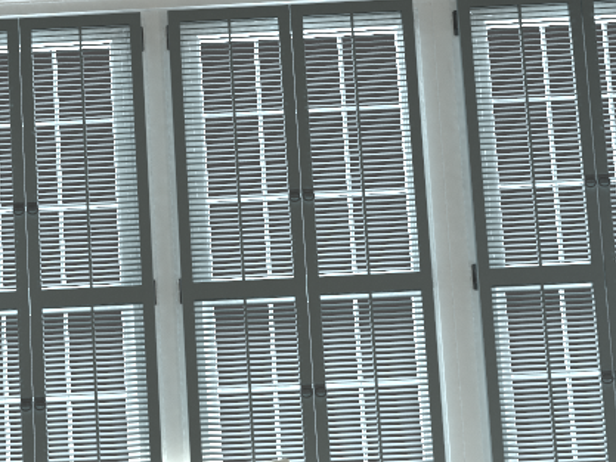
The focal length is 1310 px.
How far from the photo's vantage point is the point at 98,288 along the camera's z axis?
4465mm

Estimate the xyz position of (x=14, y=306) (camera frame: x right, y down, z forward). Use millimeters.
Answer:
(-1008, 261, 4430)

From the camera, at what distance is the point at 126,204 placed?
4572mm

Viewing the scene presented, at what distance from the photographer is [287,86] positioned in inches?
181

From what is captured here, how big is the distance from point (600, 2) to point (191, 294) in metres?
1.77

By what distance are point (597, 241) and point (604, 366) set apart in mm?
428

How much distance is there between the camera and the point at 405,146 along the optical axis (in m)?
4.64

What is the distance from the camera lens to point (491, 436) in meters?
4.58

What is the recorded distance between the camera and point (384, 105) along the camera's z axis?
186 inches

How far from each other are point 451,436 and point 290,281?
766mm

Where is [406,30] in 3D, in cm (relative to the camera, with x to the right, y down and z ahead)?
(34, -71, 466)

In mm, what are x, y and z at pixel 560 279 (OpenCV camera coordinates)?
(855, 165, 4649)

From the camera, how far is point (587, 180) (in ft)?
15.4

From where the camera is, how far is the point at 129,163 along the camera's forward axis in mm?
4584

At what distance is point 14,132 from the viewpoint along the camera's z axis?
4477 mm

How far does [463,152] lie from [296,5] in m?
0.78
